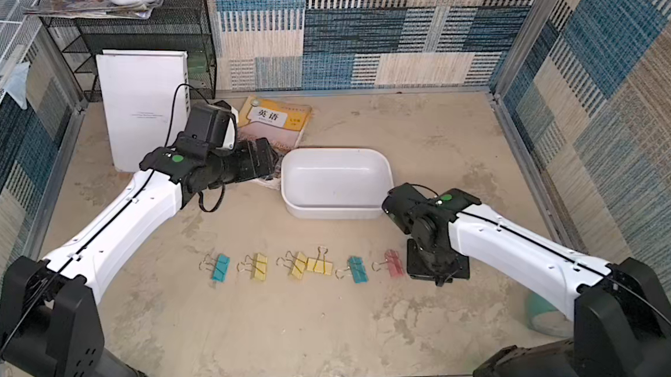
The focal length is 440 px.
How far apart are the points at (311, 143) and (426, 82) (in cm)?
40.6
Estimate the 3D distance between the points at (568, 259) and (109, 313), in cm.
77.1
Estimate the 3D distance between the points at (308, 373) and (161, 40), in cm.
82.4
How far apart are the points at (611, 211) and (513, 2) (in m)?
0.516
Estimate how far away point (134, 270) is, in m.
0.918
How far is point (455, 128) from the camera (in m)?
1.159
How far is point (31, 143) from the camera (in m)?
1.042
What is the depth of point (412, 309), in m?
0.863
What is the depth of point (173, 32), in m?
1.106
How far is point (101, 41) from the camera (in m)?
1.114
